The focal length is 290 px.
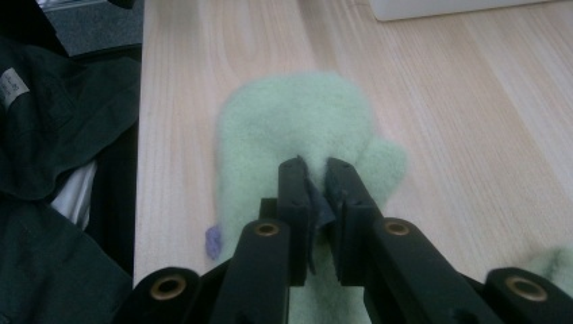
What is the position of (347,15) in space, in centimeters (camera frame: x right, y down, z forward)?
(3.8, -9.0, 18.0)

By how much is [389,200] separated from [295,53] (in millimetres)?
98

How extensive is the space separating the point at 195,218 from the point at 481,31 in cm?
18.9

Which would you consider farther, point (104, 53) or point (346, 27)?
point (104, 53)

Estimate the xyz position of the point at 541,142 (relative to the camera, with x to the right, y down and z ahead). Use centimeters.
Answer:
(12.2, -0.9, 13.9)

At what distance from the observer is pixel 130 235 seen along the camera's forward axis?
211 millimetres

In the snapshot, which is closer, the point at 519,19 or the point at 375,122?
the point at 375,122

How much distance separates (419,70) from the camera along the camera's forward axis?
0.525 feet

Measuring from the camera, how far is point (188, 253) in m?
0.124

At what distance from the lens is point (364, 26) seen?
17.5 cm

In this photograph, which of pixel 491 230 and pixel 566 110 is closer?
pixel 491 230

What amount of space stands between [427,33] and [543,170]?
95 millimetres

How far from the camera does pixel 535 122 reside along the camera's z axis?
14.4 cm

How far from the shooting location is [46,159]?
0.229 meters

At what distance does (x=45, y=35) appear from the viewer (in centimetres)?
38.9

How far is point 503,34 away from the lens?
168 millimetres

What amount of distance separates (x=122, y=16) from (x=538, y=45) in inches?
50.78

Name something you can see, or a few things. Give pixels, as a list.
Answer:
- green mitten (297, 122)
